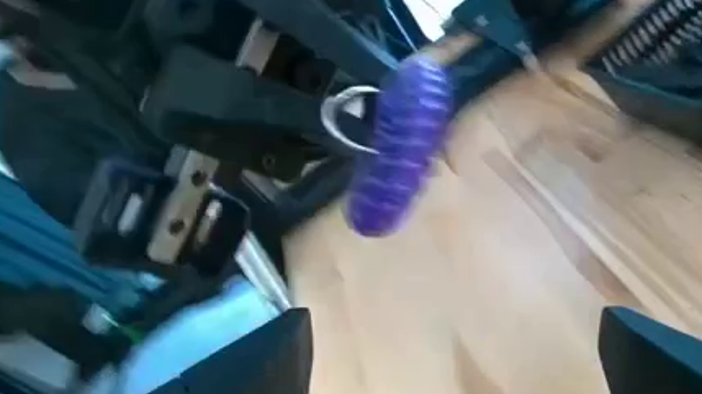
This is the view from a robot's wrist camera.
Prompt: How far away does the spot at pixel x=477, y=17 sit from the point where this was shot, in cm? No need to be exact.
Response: 60cm

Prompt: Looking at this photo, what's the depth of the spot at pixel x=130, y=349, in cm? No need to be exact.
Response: 63cm

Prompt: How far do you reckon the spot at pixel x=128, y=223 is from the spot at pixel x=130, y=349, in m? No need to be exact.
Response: 0.50m

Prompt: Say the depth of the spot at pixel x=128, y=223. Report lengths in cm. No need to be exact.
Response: 19cm

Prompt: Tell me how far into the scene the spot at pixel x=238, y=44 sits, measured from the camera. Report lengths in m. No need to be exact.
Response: 0.18m

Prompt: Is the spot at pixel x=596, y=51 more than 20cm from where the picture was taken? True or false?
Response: true

